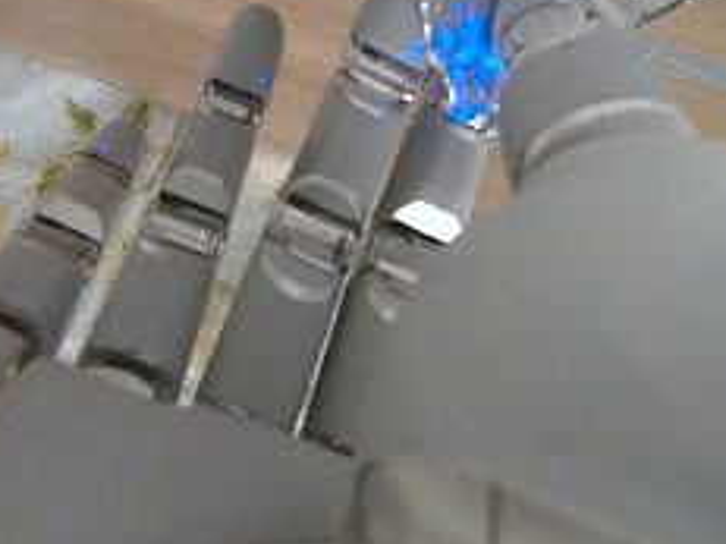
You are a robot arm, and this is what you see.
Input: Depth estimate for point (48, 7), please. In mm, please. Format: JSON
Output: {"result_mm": 430}
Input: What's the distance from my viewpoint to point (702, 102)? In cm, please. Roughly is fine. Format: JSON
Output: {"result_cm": 30}
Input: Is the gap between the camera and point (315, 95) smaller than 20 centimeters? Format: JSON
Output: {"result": false}
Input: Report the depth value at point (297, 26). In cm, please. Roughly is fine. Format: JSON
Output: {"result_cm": 35}
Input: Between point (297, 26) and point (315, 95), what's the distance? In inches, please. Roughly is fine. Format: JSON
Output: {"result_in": 3}
